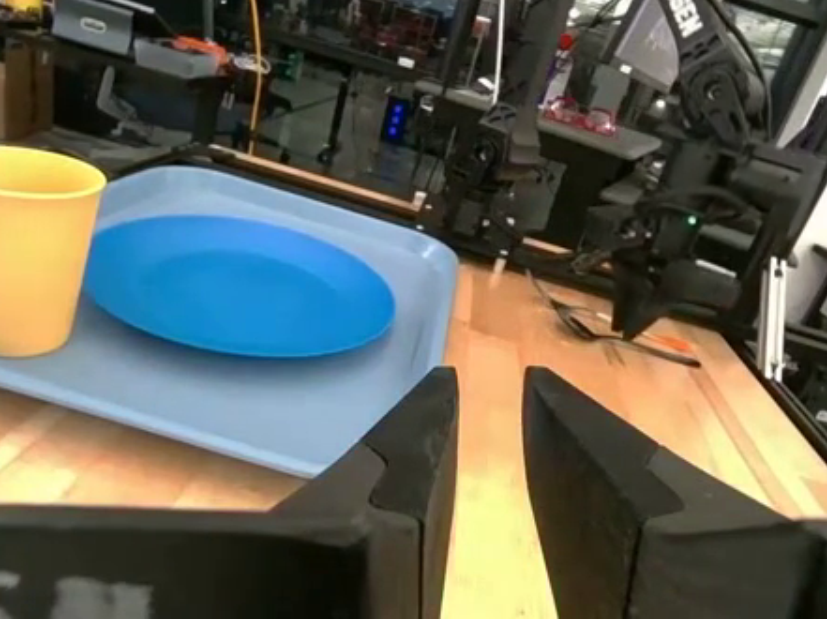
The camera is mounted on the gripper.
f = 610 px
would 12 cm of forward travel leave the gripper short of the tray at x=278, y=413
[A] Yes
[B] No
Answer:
A
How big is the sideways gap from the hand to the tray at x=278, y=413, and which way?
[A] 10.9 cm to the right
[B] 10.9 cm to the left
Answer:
B
